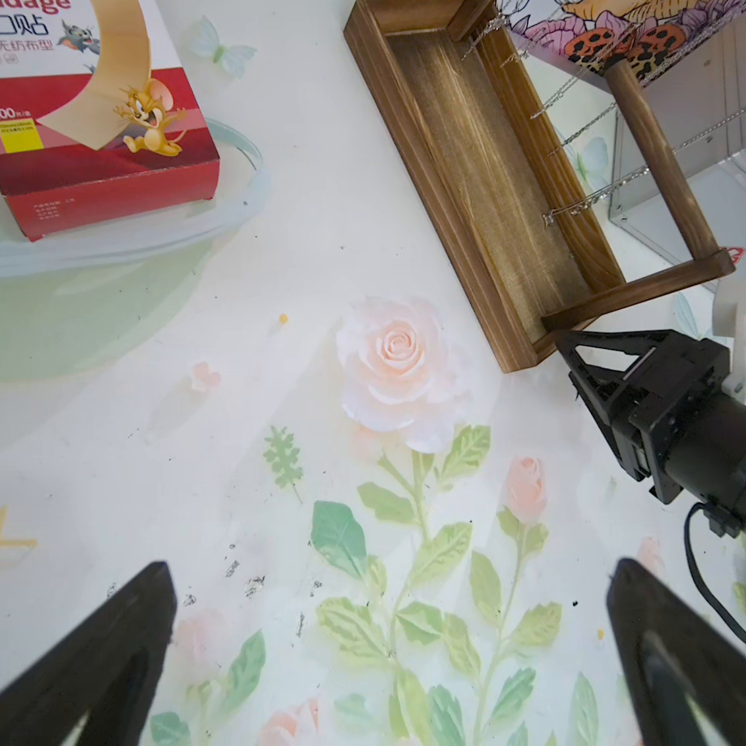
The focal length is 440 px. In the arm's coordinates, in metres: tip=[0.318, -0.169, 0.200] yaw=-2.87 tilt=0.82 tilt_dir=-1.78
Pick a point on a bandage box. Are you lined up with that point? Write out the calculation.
Bandage box: pixel (72, 91)
Going straight down, the gripper lands at: (253, 503)
Offset right in the image ≈ -0.109 m
Offset up in the image ≈ 0.197 m
Image right, in the arm's axes = (cos(yaw), sin(yaw)) = (cos(-2.87), sin(-2.87)) = (-0.963, -0.268)
Image up, in the arm's axes = (-sin(yaw), cos(yaw)) = (0.268, -0.963)
Move = offset right * image right + offset up * image up = -0.109 * (-0.963, -0.268) + 0.197 * (0.268, -0.963) = (0.158, -0.160) m
Goal = tip + move = (0.318, -0.169) + (0.158, -0.160) = (0.476, -0.329) m
Length of the move = sqrt(0.158^2 + (-0.160)^2) = 0.225 m
Lined up (within 0.02 m)? 0.225 >= 0.02, so no
